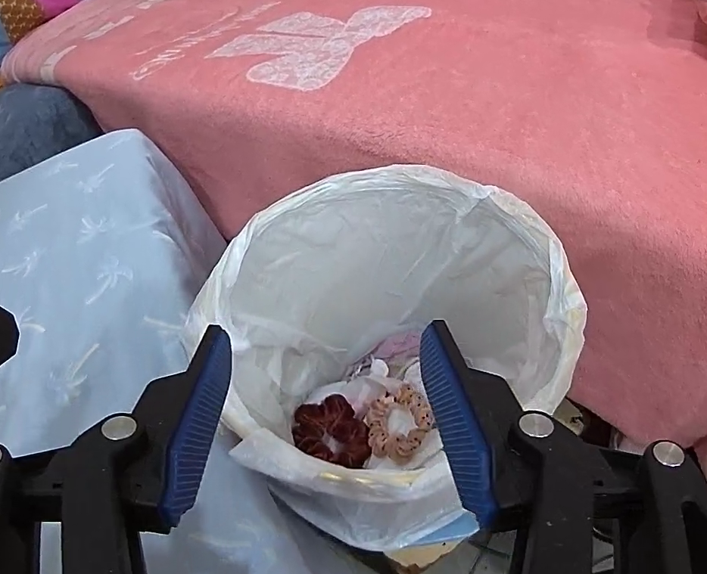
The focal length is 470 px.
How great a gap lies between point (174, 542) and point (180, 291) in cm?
18.7

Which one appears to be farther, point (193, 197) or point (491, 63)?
point (193, 197)

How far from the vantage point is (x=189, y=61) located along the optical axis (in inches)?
20.53

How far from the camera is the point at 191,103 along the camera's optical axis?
0.479 metres

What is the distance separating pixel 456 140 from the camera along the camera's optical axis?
34.5 centimetres

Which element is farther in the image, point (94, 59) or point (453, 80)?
point (94, 59)

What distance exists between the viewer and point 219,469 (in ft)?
0.770

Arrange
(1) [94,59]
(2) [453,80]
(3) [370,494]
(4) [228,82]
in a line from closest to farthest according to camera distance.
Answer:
(3) [370,494]
(2) [453,80]
(4) [228,82]
(1) [94,59]

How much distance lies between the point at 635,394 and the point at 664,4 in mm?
583

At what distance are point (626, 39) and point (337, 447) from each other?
0.545 metres

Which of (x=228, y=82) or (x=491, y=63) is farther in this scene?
(x=228, y=82)

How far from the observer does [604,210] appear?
0.290 meters

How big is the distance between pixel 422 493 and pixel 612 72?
424mm

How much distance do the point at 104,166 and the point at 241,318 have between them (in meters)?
0.294

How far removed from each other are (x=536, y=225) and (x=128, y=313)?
0.296 metres

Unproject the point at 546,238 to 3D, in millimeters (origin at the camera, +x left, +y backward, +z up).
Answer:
(-129, -294, 29)

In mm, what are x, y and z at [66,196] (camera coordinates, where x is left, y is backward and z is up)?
(313, -436, 91)

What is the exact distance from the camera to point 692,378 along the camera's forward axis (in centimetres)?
30.0

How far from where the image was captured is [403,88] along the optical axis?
40.9 centimetres

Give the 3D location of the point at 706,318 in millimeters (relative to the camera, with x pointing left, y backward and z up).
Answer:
(-256, -270, -32)

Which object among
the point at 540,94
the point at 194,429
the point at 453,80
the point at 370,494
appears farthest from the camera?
the point at 453,80

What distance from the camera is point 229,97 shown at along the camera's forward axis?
0.450 m

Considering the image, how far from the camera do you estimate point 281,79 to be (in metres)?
0.443
